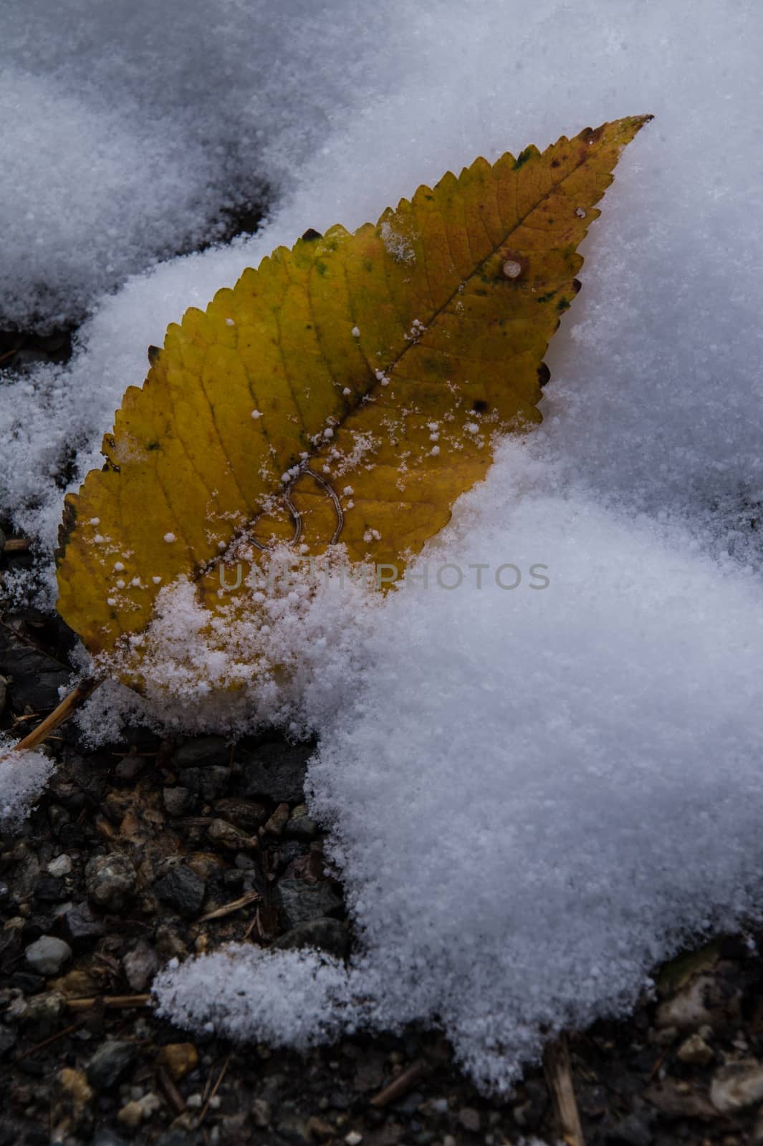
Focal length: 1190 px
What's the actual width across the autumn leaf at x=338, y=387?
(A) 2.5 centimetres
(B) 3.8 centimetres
B
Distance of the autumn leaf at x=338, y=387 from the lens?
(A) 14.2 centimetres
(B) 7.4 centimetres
A
